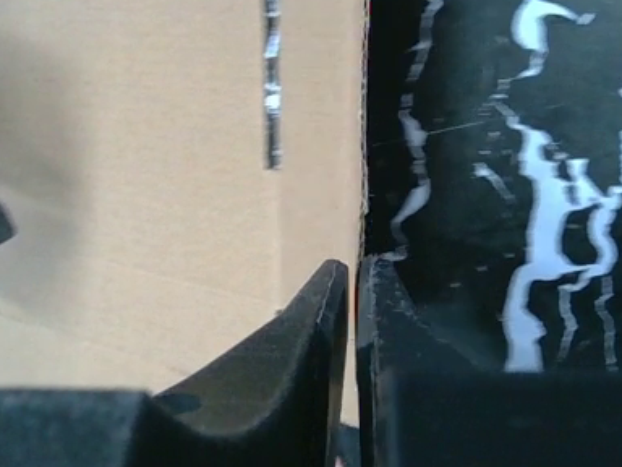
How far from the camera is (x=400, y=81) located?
169mm

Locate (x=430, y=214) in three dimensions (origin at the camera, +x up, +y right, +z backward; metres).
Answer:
(0.005, 0.030, -0.172)

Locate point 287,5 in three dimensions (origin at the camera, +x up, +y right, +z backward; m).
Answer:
(0.060, -0.006, -0.184)

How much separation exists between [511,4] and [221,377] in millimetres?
108

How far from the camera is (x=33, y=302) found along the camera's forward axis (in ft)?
0.909

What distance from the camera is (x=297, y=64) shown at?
186 millimetres

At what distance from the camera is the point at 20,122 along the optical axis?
0.852ft

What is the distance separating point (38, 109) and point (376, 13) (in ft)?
0.455

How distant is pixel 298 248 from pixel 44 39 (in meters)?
0.119

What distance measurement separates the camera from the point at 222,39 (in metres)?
0.199

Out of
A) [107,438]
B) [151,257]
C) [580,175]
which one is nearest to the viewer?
[107,438]

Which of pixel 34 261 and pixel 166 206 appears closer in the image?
pixel 166 206

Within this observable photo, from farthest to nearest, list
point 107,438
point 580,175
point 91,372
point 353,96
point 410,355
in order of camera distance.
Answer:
point 91,372 > point 353,96 > point 580,175 > point 410,355 > point 107,438

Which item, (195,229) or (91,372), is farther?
(91,372)

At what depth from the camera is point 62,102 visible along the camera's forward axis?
0.801ft

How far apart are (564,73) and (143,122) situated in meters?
0.132

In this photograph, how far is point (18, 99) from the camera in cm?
25.8

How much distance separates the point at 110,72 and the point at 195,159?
4.3 centimetres

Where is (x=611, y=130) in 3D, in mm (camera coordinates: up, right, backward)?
(22, 64, -143)

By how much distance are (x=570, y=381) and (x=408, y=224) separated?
14.4cm

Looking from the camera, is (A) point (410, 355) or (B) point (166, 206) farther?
(B) point (166, 206)

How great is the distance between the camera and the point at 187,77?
0.209m

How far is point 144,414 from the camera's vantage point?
0.041 metres
